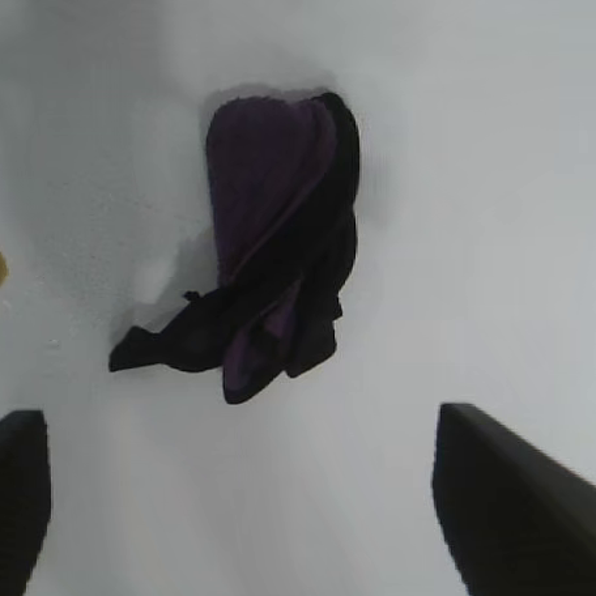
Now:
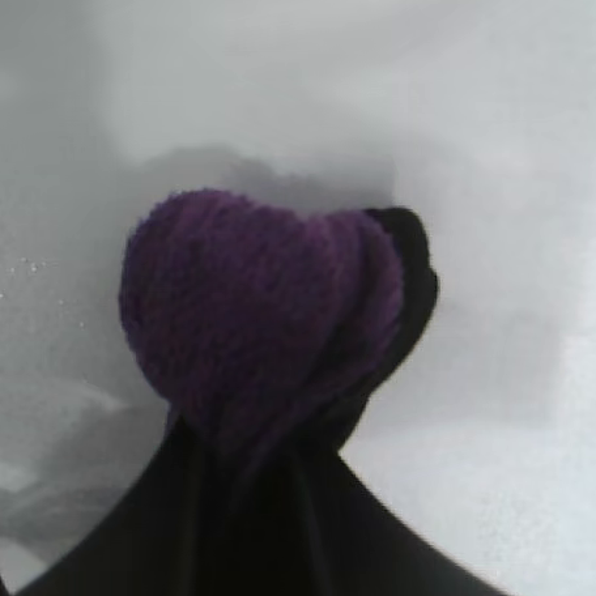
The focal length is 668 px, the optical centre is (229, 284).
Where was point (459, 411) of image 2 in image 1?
[388, 222]
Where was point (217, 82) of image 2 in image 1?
[260, 46]
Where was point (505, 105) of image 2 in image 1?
[405, 51]
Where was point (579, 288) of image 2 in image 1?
[449, 149]
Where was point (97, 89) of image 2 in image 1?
[200, 52]
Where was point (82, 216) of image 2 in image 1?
[191, 119]
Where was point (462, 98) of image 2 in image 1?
[383, 49]
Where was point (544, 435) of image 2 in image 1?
[435, 235]
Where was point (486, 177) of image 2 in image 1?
[398, 90]
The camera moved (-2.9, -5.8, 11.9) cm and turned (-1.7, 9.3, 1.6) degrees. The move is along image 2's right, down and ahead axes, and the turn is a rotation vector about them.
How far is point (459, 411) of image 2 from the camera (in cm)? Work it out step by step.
In image 1: (388, 222)
Lens distortion: small
With the camera's turn undone = (388, 222) rotated by (1.7, -9.3, -1.6) degrees = (275, 201)
Shift in y = 201 - 411 = -210 px
Pixels from centre = 201 - 284 = -83 px
Depth = (focal length * move down - pixels from centre * move ahead) / shift = (668 * (-5.8) - (-83) * 11.9) / (-210) = (-3874.4 - (-987.7)) / (-210) = -2886.7 / (-210) = 13.7 cm
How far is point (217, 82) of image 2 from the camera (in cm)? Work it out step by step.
In image 1: (260, 46)
Lens distortion: small
With the camera's turn undone = (260, 46) rotated by (1.7, -9.3, -1.6) degrees = (144, 22)
Shift in x = 144 - 217 = -73 px
Pixels from centre = 144 - 229 = -85 px
Depth = (focal length * move right - pixels from centre * move ahead) / shift = (668 * (-2.9) - (-85) * 11.9) / (-73) = (-1937.2 - (-1011.5)) / (-73) = -925.7 / (-73) = 12.7 cm
